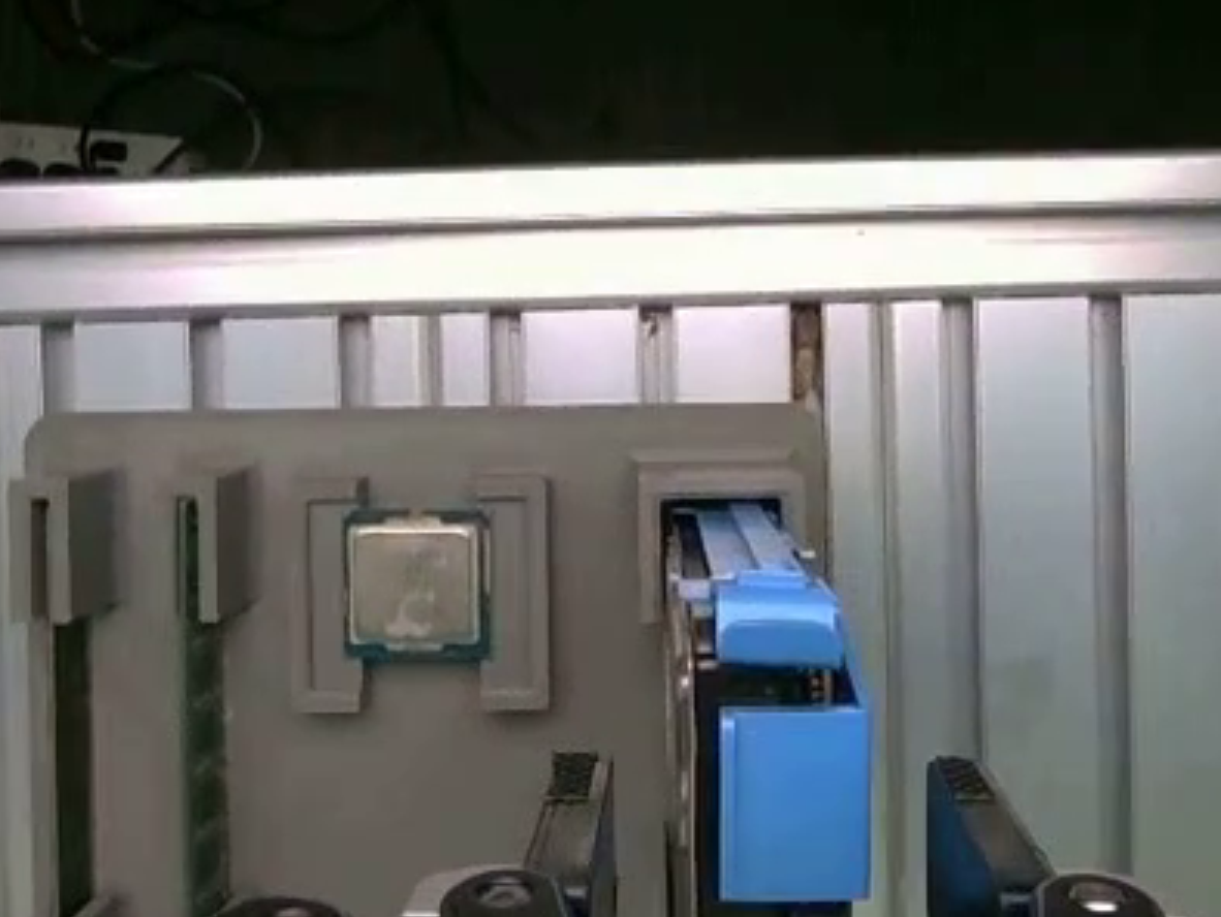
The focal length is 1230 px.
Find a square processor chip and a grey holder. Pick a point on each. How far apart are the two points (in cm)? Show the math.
Square processor chip: at (416, 583), depth ≈ 30.4 cm
Grey holder: at (134, 472), depth ≈ 31.3 cm
Difference in the image plane ≈ 7.9 cm
Depth difference = 31.3 - 30.4 = 0.9 cm
Total distance = sqrt(difference in the image plane^2 + depth difference^2) = sqrt(7.9^2 + 0.9^2) = 8.0 cm
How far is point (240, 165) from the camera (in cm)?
114.9
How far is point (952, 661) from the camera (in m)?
0.326
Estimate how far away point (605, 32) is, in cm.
114.6
